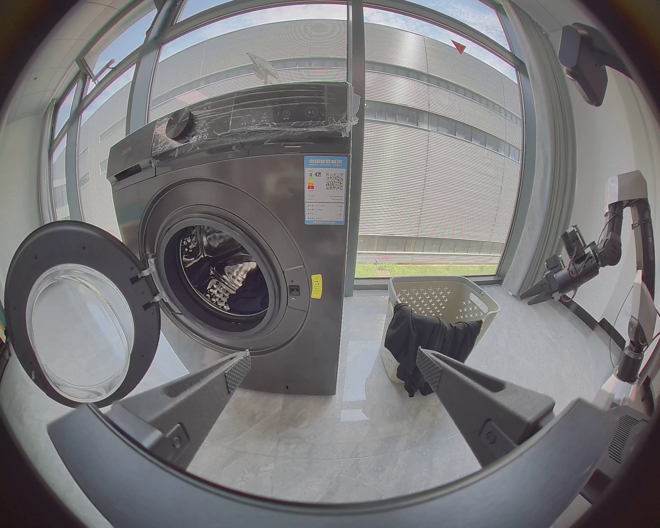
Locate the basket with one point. (439, 299)
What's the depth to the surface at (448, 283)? 65.8 cm or so.
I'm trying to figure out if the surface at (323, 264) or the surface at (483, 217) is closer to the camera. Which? The surface at (323, 264), it seems.
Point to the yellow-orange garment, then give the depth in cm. I don't see a yellow-orange garment.
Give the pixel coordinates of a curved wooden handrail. I'd need a view that shows the curved wooden handrail, and this one doesn't.
